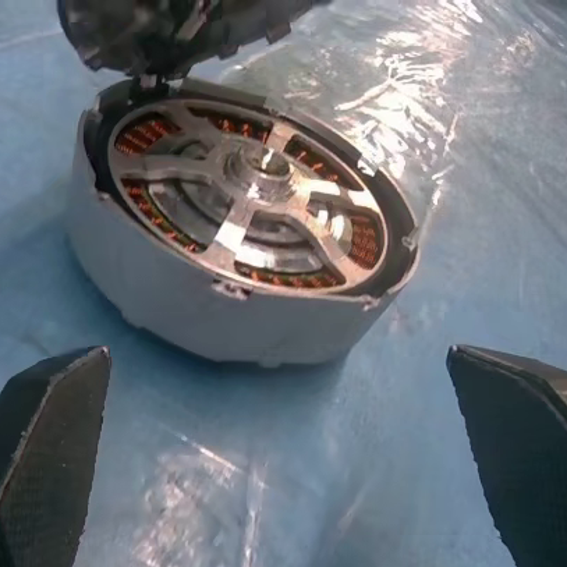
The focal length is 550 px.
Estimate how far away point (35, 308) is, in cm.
13.4
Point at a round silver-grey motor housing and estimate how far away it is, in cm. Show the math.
Pixel: (238, 230)
Endpoints: (74, 164), (394, 293)
Apparent size = sqrt((394 - 74)**2 + (293 - 164)**2) = 345 px
Real size ~ 8.1 cm
Distance from the camera = focal length * real size / apparent size = 550 * 8.1 / 345 = 12.9 cm
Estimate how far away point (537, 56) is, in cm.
49.8
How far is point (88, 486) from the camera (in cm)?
9.1
